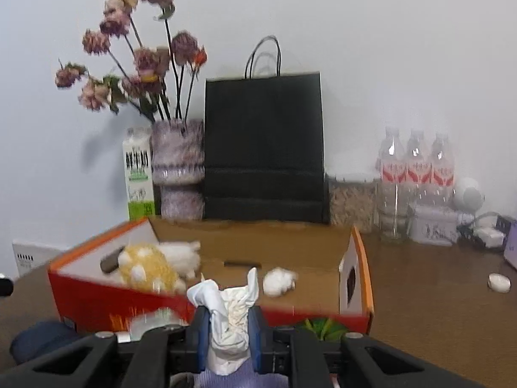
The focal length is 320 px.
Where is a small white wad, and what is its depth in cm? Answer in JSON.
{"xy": [279, 281], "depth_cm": 39.5}
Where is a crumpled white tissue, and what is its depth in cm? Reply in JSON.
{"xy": [228, 322], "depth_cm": 13.5}
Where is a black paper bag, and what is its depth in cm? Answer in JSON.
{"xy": [264, 149], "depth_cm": 63.9}
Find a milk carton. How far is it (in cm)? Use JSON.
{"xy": [138, 174], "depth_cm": 76.6}
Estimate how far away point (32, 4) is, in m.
0.802
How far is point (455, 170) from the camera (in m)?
0.602
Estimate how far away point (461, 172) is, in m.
0.598
